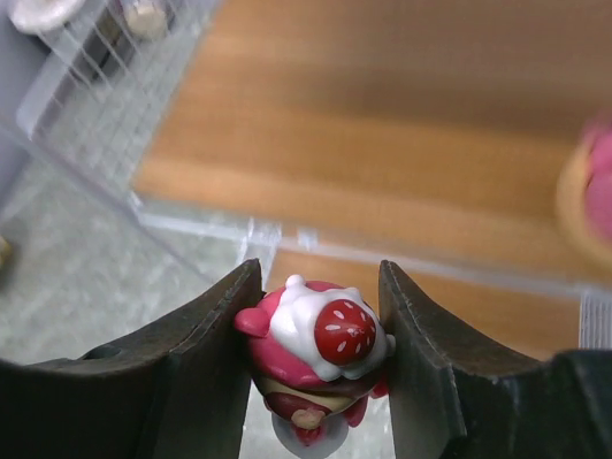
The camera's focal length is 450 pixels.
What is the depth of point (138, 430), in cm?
6.0
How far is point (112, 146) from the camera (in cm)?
56.4
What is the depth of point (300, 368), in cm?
11.0
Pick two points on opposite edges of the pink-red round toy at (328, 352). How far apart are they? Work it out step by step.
Real size ≈ 3.7 cm
Opposite edges: (264, 397), (378, 318)
Size in pixels = √((378 − 264)² + (397 − 318)²) = 139 px
